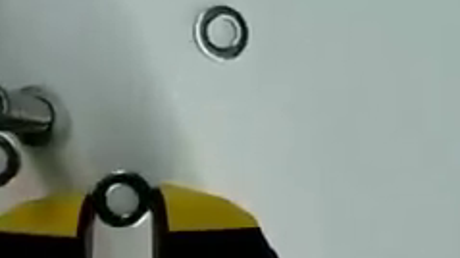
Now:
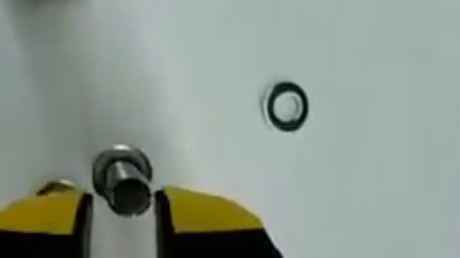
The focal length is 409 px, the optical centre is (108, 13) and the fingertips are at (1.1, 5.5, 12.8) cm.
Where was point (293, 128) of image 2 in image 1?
[231, 54]
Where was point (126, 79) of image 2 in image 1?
[48, 19]
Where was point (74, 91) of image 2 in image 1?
out of view
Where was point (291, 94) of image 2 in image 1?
[226, 17]
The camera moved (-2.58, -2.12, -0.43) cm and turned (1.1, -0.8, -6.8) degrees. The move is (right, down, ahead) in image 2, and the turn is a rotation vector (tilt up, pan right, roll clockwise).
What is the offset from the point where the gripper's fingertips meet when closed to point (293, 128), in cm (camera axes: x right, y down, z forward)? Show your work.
Match in image 1: (231, 54)
Lens distortion: too large to triangulate
Depth: about 13.8 cm
Right of the camera: about 7.0 cm
Down from the camera: about 4.3 cm
From the fingertips = (right, down, depth) - fingertips = (7.0, 4.3, 13.8) - (1.1, 5.5, 12.8) = (5.9, -1.2, 1.0) cm
Would the fingertips close on that exact spot? no
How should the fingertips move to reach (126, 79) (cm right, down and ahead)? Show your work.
Match in image 1: (48, 19)
Lens distortion: small
With the camera's turn undone = (48, 19) rotated by (-1.1, 0.8, 6.8) degrees = (53, 20)
Shift in x = 53 - 126 = -73 px
Pixels from centre = 53 - 108 = -55 px
Depth = (focal length * move right - pixels from centre * move ahead) / shift = (409 * (-2.58) - (-55) * (-0.43)) / (-73) = (-1055.22 - 23.65) / (-73) = -1078.87 / (-73) = 14.8 cm
Right of the camera = (x - centre x) * depth / focal length = (126 - 108) * 14.8 / 409 = 0.7 cm
Down from the camera = (y - centre y) * depth / focal length = (79 - 13) * 14.8 / 409 = 2.4 cm
From the fingertips = (right, down, depth) - fingertips = (0.7, 2.4, 14.8) - (1.1, 5.5, 12.8) = (-0.4, -3.1, 2.0) cm
Would the fingertips close on that exact spot? no
